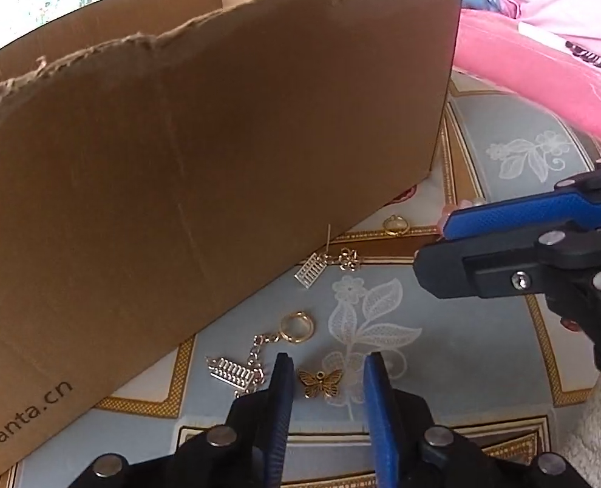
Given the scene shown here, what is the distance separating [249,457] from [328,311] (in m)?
0.072

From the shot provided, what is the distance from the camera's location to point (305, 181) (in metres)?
0.124

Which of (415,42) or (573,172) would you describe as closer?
(415,42)

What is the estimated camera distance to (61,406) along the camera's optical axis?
99 millimetres

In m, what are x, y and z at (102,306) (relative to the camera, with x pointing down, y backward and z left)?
(0.017, -0.094, 0.056)

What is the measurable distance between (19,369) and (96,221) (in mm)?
51

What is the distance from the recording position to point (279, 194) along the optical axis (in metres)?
0.120

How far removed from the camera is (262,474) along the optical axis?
67 millimetres

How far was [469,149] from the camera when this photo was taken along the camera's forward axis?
0.193 meters

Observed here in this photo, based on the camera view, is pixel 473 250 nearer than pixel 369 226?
Yes

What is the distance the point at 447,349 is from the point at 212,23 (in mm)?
122

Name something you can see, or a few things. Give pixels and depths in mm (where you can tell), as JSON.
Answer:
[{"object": "small bronze butterfly charm", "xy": [320, 383], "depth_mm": 115}, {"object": "bench", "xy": [505, 355], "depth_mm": 116}, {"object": "gold ring", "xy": [297, 326]}, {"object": "cardboard box", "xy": [141, 161], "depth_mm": 80}]

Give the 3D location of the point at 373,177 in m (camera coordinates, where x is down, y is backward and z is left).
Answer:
(-0.028, -0.151, -0.030)

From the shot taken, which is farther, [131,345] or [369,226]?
[369,226]

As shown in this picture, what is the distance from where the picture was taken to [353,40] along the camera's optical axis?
100 millimetres

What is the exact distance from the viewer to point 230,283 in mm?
128

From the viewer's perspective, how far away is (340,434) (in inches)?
4.05

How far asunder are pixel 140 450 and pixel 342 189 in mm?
119
